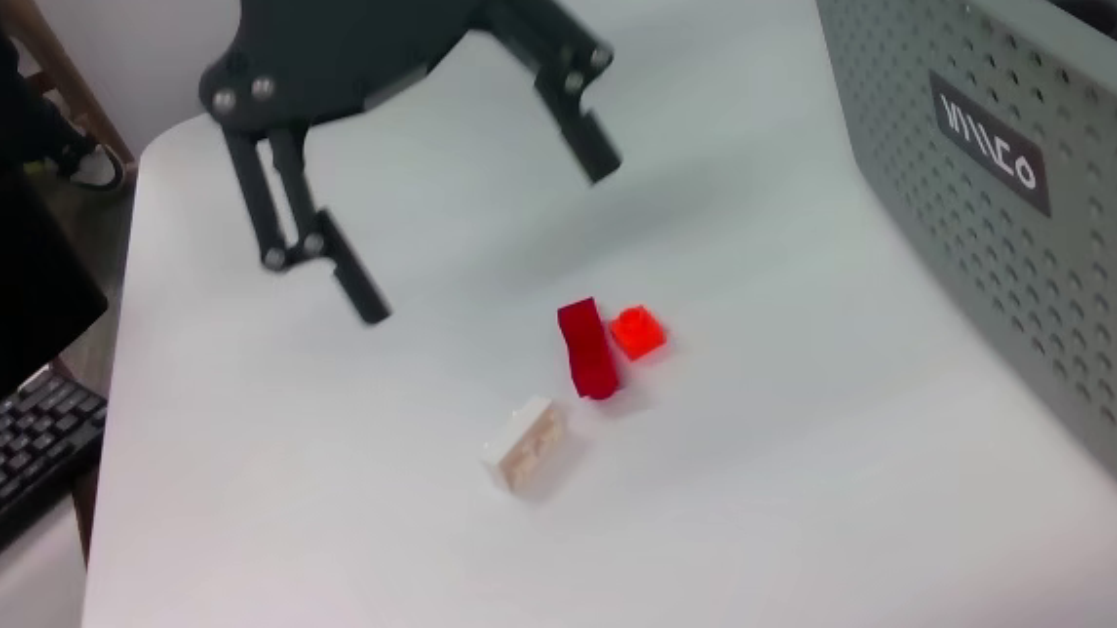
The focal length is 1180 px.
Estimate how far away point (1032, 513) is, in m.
0.34
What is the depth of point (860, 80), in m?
0.40
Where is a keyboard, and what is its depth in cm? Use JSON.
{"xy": [18, 463], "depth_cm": 82.0}
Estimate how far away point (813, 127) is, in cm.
51.8
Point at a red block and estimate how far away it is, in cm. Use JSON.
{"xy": [589, 346], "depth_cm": 43.2}
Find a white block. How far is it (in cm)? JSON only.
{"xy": [529, 447], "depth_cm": 40.6}
